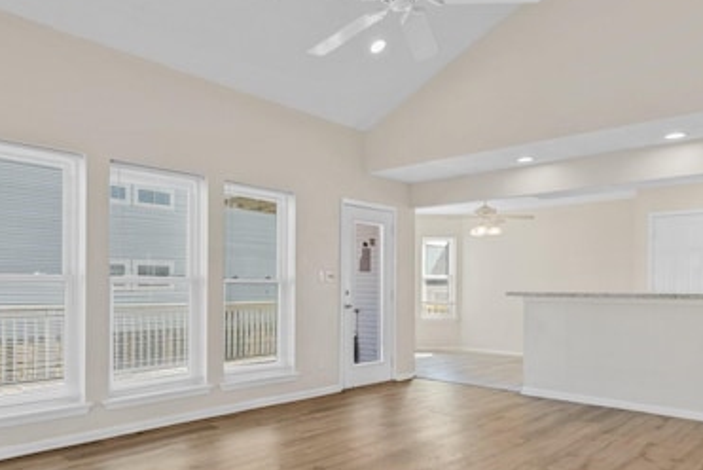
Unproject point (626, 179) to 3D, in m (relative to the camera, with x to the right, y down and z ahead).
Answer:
(2.63, -0.51, 6.03)

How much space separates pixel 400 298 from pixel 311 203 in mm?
1961

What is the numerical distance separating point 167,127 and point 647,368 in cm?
504

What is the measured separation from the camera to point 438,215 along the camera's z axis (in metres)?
10.6

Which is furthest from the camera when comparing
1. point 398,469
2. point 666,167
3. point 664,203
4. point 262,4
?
point 664,203

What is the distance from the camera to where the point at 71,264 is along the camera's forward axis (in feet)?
13.0

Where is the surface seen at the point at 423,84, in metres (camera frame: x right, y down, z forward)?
(0.72, -1.58, 6.30)

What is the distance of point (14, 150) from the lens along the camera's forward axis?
369 centimetres

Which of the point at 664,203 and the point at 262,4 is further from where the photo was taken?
the point at 664,203

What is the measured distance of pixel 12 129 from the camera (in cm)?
363

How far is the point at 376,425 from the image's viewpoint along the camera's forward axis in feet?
15.7

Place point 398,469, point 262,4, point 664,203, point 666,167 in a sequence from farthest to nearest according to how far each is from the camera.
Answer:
point 664,203, point 666,167, point 262,4, point 398,469

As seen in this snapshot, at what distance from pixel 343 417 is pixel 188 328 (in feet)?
5.40

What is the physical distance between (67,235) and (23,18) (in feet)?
5.09

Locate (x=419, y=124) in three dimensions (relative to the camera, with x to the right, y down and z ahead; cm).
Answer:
(69, -117, 632)

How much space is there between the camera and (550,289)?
9.63 meters

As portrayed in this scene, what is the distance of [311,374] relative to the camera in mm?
5929

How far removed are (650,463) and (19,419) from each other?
4.39 metres

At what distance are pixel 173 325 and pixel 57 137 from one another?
183cm

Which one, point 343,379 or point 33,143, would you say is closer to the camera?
point 33,143

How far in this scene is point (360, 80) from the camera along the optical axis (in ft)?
19.1

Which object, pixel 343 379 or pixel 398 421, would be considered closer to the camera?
pixel 398 421

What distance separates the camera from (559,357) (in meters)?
6.30
